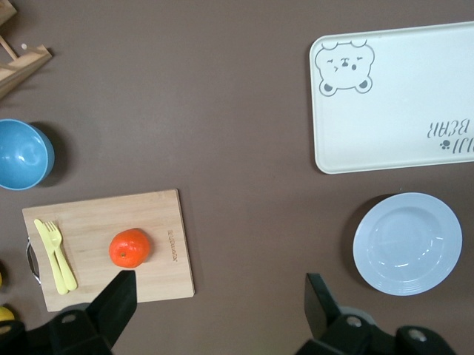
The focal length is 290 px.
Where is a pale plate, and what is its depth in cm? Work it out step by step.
Pixel: (407, 242)
Endpoints: (368, 283), (447, 205)
Size in pixels = √((447 - 368)² + (283 - 205)²) = 111 px
Actual size ≈ 22.2 cm
Distance = focal length × actual size / size in pixels = 290 × 22.2 / 111 = 58.0 cm
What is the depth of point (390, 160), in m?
0.584
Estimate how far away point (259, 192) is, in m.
0.600
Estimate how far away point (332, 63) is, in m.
0.559
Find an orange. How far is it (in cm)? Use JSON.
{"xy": [129, 248], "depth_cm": 54.9}
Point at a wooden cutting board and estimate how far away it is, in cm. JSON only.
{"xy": [104, 222], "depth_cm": 60.0}
